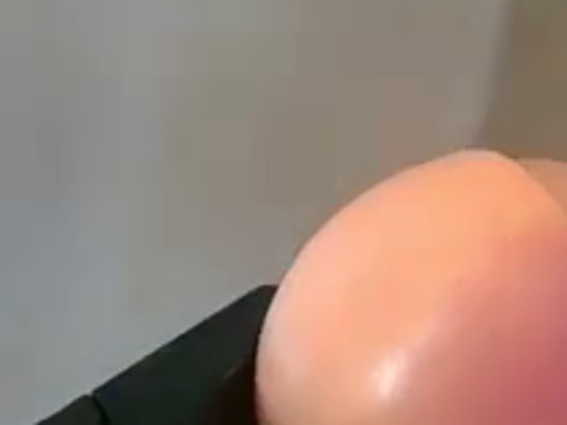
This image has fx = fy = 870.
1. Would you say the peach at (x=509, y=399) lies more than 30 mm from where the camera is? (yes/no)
yes
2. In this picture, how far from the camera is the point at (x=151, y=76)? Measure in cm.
13.5 cm from the camera.
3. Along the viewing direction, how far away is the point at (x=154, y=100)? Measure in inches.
About 5.4 in.
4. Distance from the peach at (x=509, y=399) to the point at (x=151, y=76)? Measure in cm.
It comes to 8.1 cm.
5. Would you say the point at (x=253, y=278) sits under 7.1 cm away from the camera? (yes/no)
no
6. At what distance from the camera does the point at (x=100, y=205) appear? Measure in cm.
Estimated at 14.1 cm.
